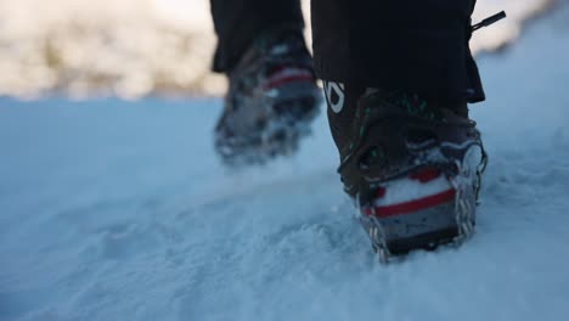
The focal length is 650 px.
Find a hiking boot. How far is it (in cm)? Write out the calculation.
Pixel: (407, 167)
Endpoints: (339, 84), (455, 242)
Size in pixels = √((455 − 339)² + (242 − 84)²) = 196 px
Actual size ≈ 17.0 cm
Depth = focal length × actual size / size in pixels = 650 × 17.0 / 196 = 56.4 cm
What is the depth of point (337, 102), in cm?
62.7
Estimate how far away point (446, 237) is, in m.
0.554
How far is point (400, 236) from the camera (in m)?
0.560
